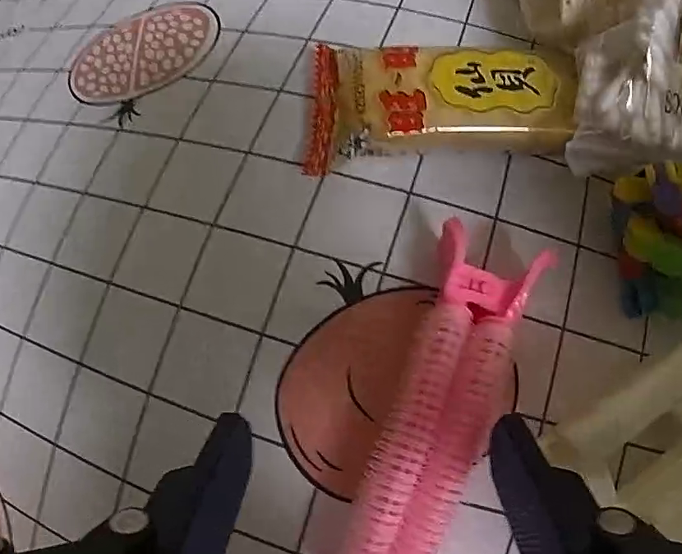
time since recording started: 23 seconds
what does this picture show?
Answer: it shows a robot gripper's dark fingers around a long pink ridged clip-like item on a white cloth with a black grid and fruit drawings, with a wrapped snack and other items nearby.
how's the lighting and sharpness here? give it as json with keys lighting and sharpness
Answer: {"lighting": "dim and a bit uneven", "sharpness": "somewhat soft, with some blur"}
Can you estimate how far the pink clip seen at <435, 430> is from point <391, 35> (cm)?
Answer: I'd say 14.1 cm.
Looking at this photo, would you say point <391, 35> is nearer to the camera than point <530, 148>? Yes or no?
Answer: No
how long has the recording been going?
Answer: it's been going for 23 seconds.
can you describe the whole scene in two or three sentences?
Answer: a white surface with black grid lines and printed fruit fills most of the view, and a pink ridged item with two prongs at one end lies on it between two dark gripper fingers. a snack in a clear wrapper with red ends and a yellow label sits near the top. on the right there's a clear plastic bag with white things in it, a bunch of colorful plastic pieces and a pale, out-of-focus object.
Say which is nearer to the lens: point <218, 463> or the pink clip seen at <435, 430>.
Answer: Closer: point <218, 463>
